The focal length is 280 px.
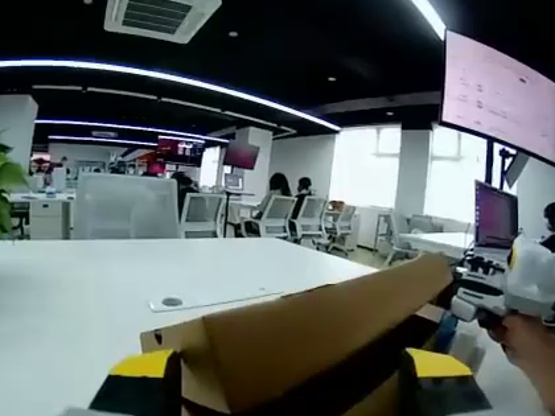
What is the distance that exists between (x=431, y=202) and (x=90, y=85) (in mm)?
6192

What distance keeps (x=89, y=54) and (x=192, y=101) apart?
2.404m

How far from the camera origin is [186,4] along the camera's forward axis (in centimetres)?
177.8

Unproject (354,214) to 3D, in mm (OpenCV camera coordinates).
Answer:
(1450, 111, 5097)

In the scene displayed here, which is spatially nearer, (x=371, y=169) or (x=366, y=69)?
(x=366, y=69)

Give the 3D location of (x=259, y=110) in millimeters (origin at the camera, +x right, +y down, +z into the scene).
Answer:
(-345, -1880, 5117)

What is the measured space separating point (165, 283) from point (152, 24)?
2573mm

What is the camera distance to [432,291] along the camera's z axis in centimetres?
22.4

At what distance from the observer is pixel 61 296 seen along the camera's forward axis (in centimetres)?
38.9

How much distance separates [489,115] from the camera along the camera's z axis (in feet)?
2.339

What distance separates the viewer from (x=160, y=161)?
3314mm

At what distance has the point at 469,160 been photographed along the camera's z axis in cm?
379.8

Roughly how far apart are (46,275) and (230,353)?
2.084 feet

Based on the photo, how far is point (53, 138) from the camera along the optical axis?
4199 millimetres

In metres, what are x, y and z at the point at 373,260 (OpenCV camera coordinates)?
(1.601, 0.864, 4.399)

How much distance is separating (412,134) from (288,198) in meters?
2.932

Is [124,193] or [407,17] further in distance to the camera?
[407,17]

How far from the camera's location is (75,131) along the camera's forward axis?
457.0cm

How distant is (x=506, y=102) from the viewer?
2.263ft

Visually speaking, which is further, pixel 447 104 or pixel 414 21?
pixel 414 21

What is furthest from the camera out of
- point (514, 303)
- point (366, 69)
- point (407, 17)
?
point (366, 69)

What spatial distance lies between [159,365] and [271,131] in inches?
233.33

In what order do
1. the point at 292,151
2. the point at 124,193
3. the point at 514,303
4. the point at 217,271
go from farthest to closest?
the point at 292,151 > the point at 124,193 > the point at 217,271 > the point at 514,303
